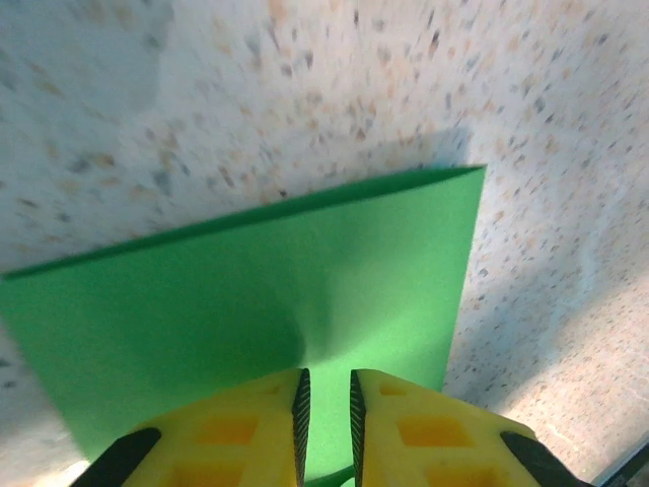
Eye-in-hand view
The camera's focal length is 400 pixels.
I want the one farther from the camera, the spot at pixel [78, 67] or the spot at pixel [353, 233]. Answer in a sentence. My answer is the spot at pixel [353, 233].
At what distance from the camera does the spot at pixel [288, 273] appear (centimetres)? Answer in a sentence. It's 8.5 cm away.
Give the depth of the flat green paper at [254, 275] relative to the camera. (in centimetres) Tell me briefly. About 8.1 cm from the camera.
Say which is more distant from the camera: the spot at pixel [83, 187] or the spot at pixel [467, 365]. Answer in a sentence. The spot at pixel [467, 365] is the farther one.
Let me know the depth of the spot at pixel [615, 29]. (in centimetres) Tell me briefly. 11.3 cm, roughly.
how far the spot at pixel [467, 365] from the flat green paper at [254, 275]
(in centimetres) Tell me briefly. Close to 10.3 cm.
